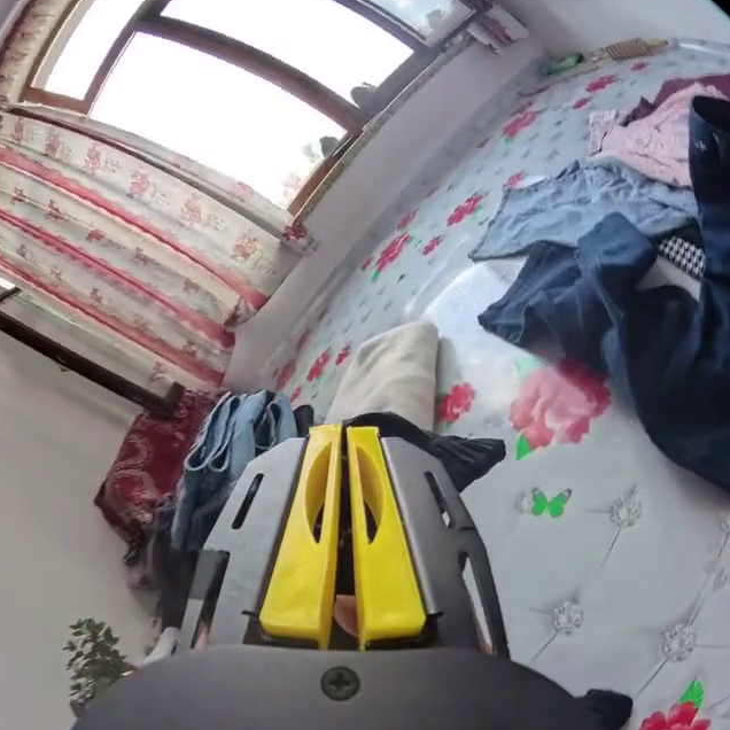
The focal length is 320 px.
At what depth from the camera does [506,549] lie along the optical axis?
327mm

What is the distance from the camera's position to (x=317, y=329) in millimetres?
1548

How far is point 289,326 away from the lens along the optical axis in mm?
1882

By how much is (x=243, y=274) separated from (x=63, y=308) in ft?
3.827

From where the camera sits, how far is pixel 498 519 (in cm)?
36.4

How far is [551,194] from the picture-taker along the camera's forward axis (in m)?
0.646

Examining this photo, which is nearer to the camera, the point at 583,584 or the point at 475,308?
the point at 583,584

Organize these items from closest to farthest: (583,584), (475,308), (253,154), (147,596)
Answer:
(583,584), (475,308), (147,596), (253,154)

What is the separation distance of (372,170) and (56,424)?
2.384 m

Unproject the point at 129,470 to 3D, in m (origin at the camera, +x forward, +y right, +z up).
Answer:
(1.322, -1.224, -0.495)

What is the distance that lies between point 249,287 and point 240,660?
1764mm

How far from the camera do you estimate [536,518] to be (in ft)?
1.071

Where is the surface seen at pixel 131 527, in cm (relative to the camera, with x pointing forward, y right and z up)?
(127.0, -124.6, -81.3)

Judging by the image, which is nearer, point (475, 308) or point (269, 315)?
point (475, 308)

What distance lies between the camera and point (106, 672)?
23.07 inches

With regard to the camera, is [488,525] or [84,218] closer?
[488,525]

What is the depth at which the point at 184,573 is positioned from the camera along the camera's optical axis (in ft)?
2.324

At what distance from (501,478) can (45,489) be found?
2.202 metres

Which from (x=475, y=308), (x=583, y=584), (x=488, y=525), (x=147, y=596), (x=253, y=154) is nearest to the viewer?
(x=583, y=584)

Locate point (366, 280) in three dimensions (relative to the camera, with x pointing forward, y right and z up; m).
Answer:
(1.368, 0.011, 0.359)

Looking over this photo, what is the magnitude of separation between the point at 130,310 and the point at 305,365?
113.6 cm

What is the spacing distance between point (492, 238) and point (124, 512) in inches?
76.85

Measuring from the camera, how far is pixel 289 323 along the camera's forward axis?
6.118 ft
